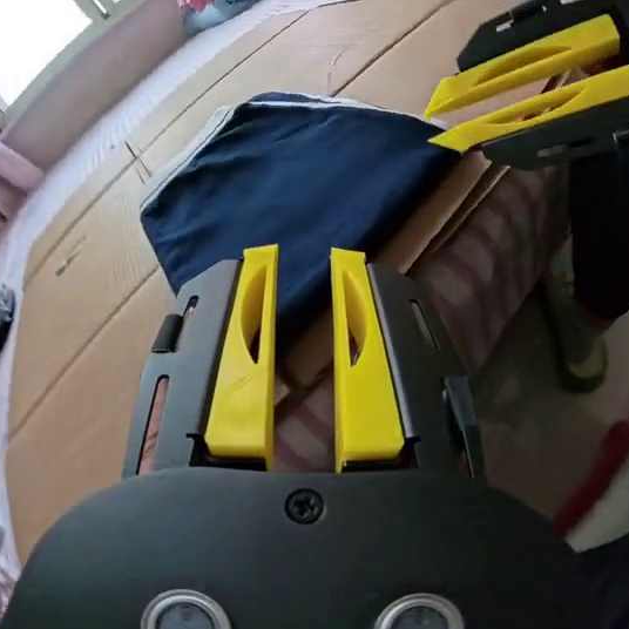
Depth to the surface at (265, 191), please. About 43.9 cm from the camera.
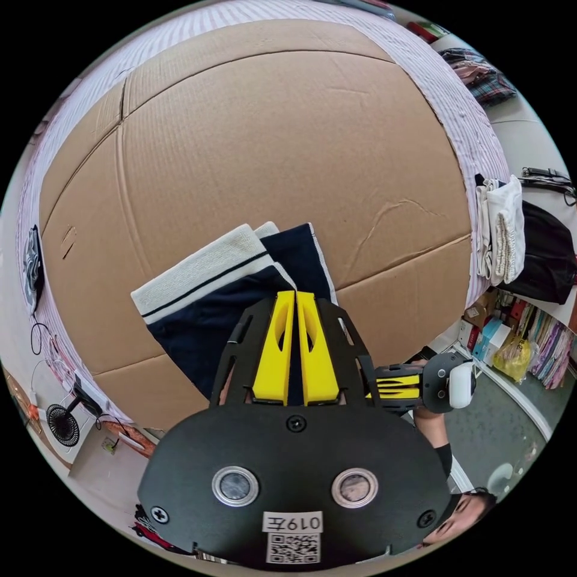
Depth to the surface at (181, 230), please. About 28.0 cm from the camera.
